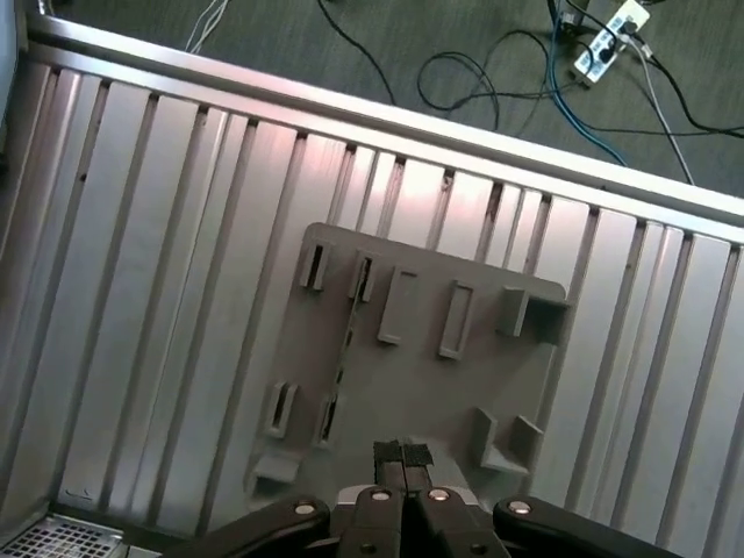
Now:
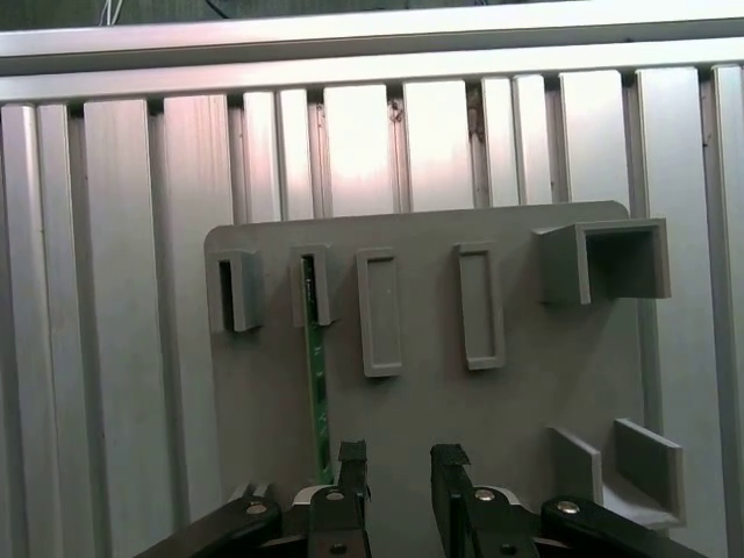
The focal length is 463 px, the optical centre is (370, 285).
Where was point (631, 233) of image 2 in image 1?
[556, 305]
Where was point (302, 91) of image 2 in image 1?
[394, 156]
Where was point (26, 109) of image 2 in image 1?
[223, 114]
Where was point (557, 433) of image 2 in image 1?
[481, 412]
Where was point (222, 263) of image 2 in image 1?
[318, 246]
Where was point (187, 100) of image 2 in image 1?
[322, 139]
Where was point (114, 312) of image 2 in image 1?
[237, 252]
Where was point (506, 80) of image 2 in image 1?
[518, 189]
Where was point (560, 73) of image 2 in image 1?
[553, 196]
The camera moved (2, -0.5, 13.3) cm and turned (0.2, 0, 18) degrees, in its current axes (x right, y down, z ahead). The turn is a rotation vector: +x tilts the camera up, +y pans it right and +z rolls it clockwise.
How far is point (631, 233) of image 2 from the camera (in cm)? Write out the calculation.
Match in image 1: (556, 305)
Lens distortion: small
With the camera's turn undone = (556, 305) rotated by (-0.2, 0, -18) degrees = (553, 248)
Disparity in x = 553 − 631 = -78 px
Pixels from centre = 553 − 370 = 183 px
Depth = (focal length × move right − pixels from centre × move ahead) ÷ disparity = (463 × 2 − 183 × 13.3) ÷ (-78) = (926 − 2433.9) ÷ (-78) = -1507.9 ÷ (-78) = 19.3 cm
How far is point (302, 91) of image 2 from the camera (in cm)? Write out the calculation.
Match in image 1: (394, 156)
Lens distortion: small
With the camera's turn undone = (394, 156) rotated by (-0.2, 0, -18) degrees = (353, 157)
Disparity in y = 157 − 91 = 66 px
Pixels from centre = 157 − 285 = -128 px
Depth = (focal length × move down − pixels from centre × move ahead) ÷ disparity = (463 × (-0.5) − (-128) × 13.3) ÷ 66 = (-231.5 − (-1702.4)) ÷ 66 = 1470.9 ÷ 66 = 22.3 cm
